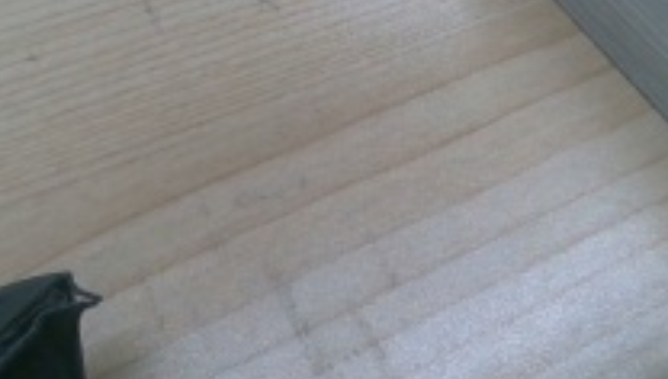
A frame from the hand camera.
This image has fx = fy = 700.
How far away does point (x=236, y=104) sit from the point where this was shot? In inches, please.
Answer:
5.1in.
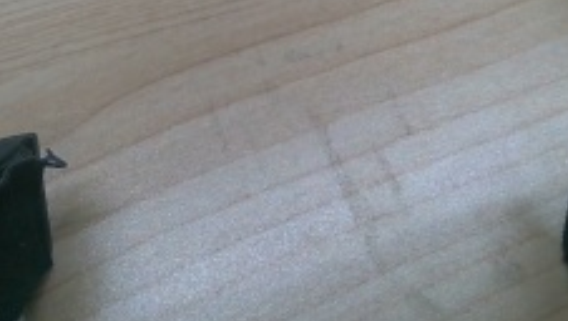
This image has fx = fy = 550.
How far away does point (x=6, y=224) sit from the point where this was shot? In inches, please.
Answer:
2.9in.
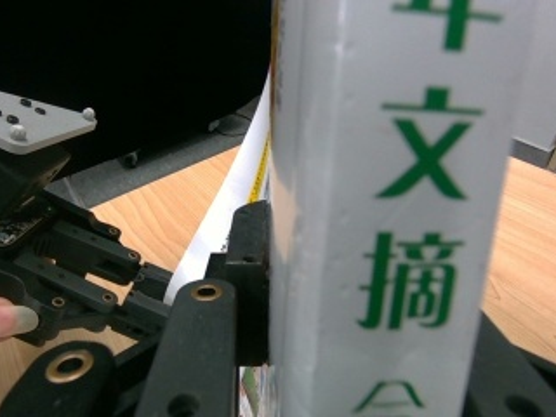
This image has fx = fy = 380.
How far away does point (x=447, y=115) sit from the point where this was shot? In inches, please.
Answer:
1.5in.
